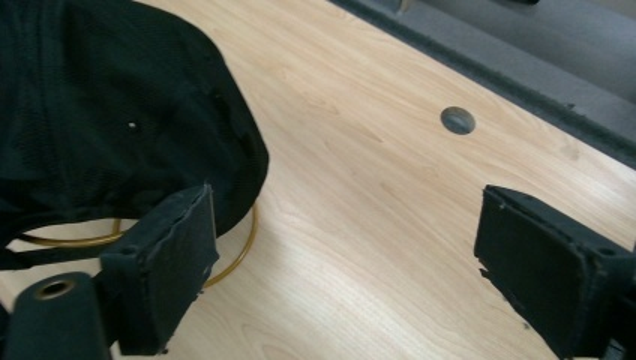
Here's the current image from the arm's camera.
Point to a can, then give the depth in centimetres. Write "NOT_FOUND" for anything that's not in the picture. NOT_FOUND
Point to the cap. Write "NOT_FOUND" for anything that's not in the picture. [113, 113]
